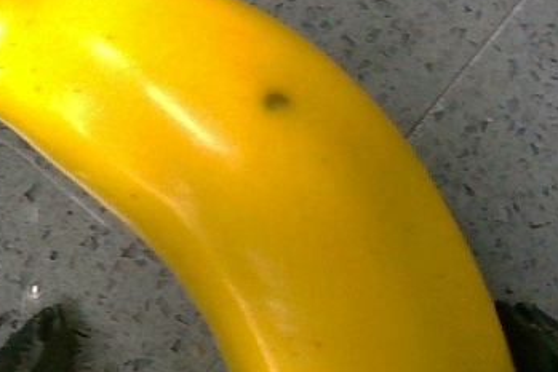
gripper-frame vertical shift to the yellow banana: Up 26 millimetres.
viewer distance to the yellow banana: 75 millimetres.
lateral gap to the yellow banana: Right 4 millimetres.
